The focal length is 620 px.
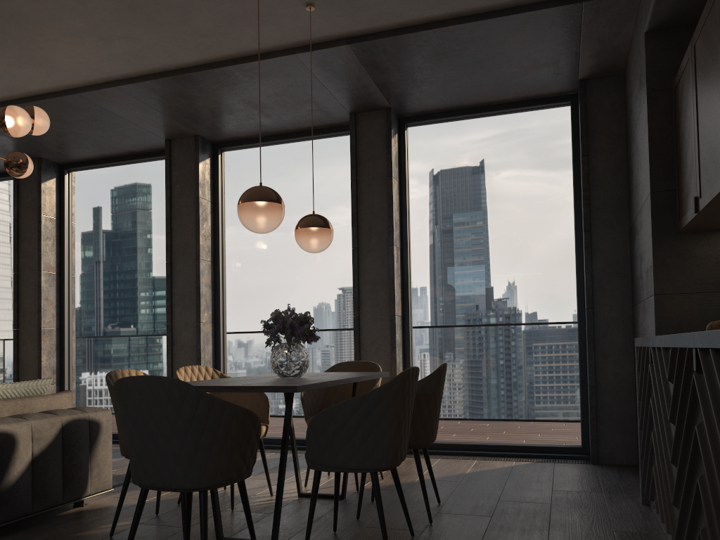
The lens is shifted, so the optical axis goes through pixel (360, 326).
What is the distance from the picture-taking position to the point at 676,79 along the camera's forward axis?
3.49m

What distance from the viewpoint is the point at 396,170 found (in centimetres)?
549

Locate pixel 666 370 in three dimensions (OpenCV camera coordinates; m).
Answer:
(1.27, 0.18, 2.57)

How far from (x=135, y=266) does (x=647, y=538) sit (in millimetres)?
5401

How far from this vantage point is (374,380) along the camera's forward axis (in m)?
4.41

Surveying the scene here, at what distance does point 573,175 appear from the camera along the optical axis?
5125 millimetres

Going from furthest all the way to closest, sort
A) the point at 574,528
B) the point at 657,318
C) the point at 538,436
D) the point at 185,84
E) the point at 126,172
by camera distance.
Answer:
the point at 126,172 > the point at 538,436 > the point at 185,84 > the point at 657,318 > the point at 574,528

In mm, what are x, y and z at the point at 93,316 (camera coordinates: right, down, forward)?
(-2848, -116, 6644)

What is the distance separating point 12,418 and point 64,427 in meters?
0.30

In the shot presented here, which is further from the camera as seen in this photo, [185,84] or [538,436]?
[538,436]

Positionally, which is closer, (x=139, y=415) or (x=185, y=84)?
(x=139, y=415)

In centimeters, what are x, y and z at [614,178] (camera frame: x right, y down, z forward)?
(197, -115, 481)

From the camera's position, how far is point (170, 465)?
2363mm

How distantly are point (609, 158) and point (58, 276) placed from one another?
5598 mm

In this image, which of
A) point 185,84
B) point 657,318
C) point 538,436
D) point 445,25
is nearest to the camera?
point 657,318

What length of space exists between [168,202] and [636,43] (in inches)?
166

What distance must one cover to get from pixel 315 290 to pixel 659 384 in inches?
141

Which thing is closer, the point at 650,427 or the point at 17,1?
the point at 650,427

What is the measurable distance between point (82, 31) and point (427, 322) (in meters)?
3.40

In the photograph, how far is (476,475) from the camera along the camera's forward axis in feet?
14.6

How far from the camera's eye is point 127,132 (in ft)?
19.2

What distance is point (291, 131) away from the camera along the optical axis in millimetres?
5930

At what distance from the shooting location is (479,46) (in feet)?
14.2
